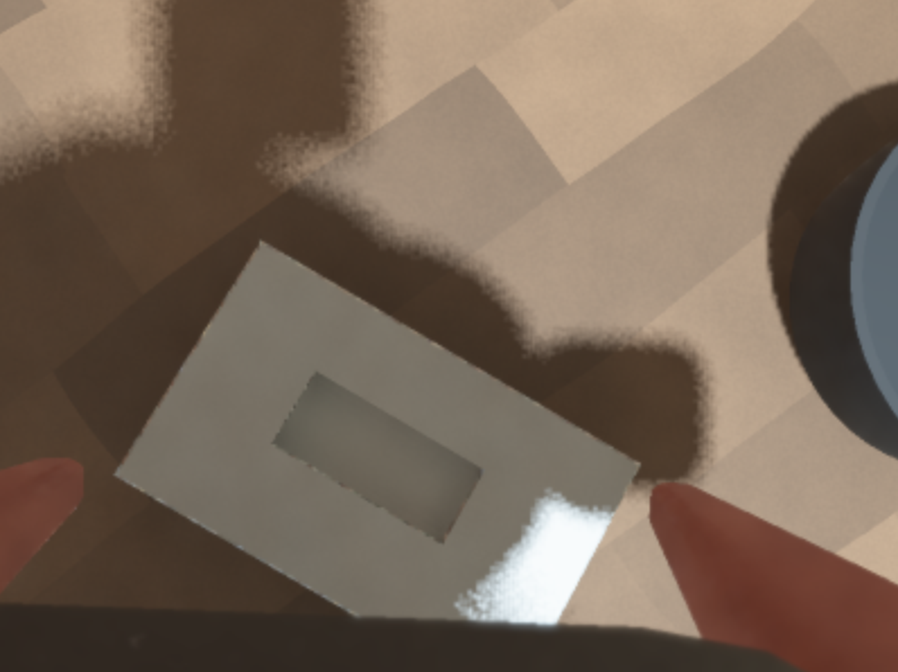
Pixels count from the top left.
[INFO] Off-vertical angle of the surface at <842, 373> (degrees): 5
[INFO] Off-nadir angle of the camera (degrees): 5
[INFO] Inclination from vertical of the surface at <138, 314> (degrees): 90
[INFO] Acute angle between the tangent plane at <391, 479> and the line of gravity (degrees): 90
